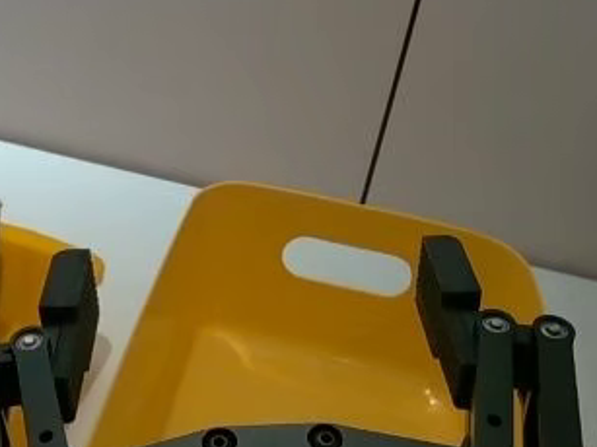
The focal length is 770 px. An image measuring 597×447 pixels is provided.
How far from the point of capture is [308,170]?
65.3 cm

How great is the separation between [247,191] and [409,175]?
0.715 ft

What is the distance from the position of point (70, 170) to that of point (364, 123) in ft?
0.82

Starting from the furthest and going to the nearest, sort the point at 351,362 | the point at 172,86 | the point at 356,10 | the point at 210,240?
the point at 172,86
the point at 356,10
the point at 351,362
the point at 210,240

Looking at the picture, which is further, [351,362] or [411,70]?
[411,70]

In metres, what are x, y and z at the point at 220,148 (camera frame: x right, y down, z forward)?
(-0.067, -0.064, 0.649)

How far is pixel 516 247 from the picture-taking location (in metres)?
0.67

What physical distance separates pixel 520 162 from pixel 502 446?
0.51m

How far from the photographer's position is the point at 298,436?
0.405 feet

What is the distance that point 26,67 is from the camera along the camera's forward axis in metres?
0.62

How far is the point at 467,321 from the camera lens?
166 mm

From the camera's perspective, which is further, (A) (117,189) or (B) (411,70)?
(A) (117,189)

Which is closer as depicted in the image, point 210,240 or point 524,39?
point 210,240

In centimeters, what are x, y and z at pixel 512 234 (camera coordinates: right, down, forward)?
(17.8, 0.7, 66.3)

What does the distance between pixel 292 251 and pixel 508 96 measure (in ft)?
0.67

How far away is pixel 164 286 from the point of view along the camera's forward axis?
1.314 ft

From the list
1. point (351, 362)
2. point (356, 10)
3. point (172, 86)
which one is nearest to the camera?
point (351, 362)

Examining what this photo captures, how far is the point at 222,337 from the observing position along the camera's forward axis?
51.8 cm

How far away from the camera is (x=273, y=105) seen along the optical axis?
2.032ft

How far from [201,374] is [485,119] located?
292 mm

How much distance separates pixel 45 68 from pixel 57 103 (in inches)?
1.30

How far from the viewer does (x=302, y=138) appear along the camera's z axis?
63.5cm

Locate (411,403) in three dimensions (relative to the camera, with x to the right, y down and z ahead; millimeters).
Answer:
(71, 114, 512)
